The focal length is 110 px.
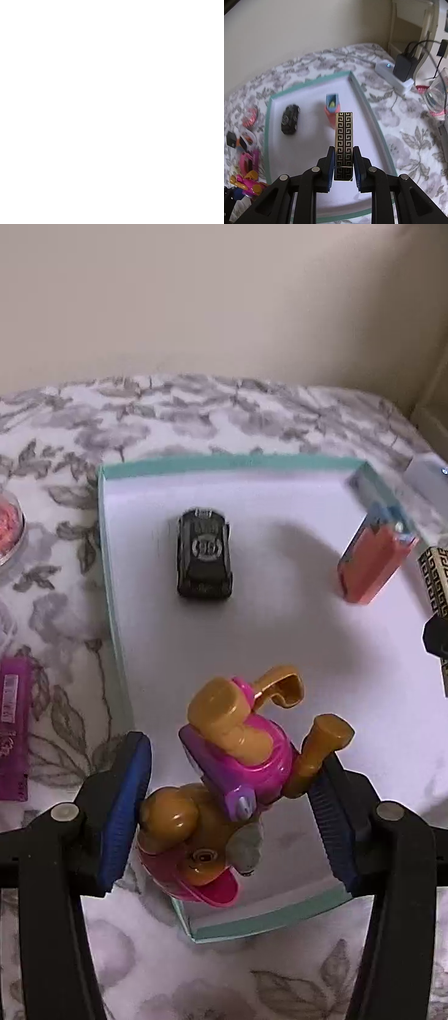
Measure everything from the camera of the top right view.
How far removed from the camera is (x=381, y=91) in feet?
0.809

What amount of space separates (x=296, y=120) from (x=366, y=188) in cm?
19.8

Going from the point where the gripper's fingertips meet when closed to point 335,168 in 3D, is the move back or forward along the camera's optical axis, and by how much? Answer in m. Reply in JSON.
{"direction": "back", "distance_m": 0.020}

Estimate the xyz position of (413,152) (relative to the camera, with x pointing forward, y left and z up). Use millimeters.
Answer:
(159, -153, -79)

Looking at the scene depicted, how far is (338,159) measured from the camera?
0.354ft

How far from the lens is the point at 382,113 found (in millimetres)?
215

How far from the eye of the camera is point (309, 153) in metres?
0.190

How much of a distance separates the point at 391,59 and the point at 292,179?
42.8 cm

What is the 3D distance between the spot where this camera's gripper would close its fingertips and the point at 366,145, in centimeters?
7.5

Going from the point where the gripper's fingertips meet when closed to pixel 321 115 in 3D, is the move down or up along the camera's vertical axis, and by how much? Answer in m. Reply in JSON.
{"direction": "up", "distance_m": 0.041}

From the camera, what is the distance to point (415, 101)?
0.715 ft

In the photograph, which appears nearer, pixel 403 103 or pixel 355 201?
pixel 355 201

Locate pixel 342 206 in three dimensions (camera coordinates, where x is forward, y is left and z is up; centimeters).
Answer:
(12.9, -0.8, -16.3)

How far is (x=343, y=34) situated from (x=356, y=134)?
0.424 meters

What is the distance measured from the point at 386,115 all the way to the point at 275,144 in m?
0.259

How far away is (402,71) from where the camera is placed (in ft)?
0.653

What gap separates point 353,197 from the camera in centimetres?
13.6

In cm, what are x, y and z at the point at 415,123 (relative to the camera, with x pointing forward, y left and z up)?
(18.9, -17.7, -2.2)

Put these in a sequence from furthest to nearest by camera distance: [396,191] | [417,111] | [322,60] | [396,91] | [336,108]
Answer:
[322,60], [396,91], [417,111], [336,108], [396,191]

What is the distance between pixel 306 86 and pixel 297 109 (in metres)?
0.069

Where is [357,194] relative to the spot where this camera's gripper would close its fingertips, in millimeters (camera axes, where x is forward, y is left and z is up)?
(13, -27, -92)

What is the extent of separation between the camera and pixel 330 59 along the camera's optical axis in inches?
13.70

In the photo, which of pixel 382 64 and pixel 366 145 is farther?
pixel 382 64

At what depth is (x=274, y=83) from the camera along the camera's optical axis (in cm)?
33.3

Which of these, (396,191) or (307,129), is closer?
(396,191)

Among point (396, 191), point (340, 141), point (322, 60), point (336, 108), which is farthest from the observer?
point (322, 60)

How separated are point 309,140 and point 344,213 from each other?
0.520ft
